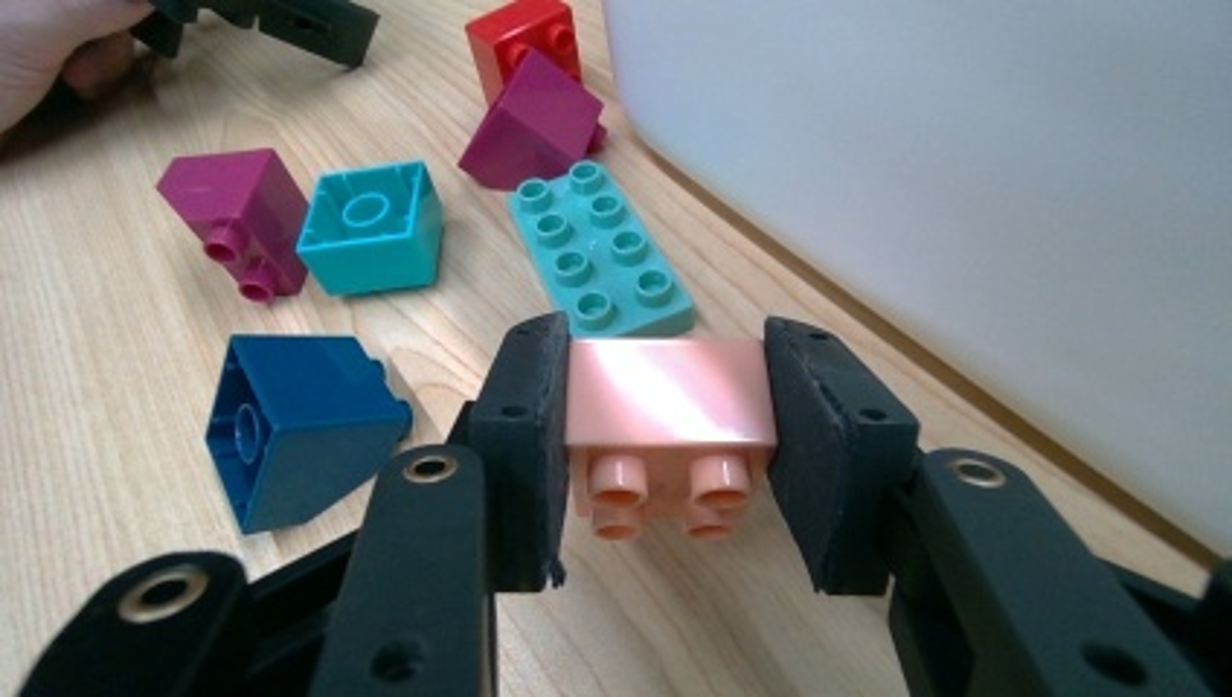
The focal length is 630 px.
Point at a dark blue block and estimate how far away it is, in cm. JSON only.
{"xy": [309, 422], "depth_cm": 12.8}
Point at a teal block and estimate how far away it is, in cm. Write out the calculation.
Pixel: (608, 280)
Opposite edges: (549, 290), (646, 230)
Size in pixels = √((646 − 549)² + (290 − 230)²) = 114 px
True size ≈ 3.0 cm
Depth = focal length × true size ÷ size in pixels = 630 × 3.0 ÷ 114 = 16.6 cm
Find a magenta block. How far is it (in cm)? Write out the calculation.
Pixel: (236, 198)
Opposite edges: (204, 155), (300, 282)
Size in pixels = √((300 − 204)² + (282 − 155)²) = 159 px
True size ≈ 4.4 cm
Depth = focal length × true size ÷ size in pixels = 630 × 4.4 ÷ 159 = 17.4 cm
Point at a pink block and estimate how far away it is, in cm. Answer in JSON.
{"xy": [669, 413], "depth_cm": 9.6}
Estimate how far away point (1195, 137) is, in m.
0.076
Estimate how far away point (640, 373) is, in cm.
10.0
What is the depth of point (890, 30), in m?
0.102
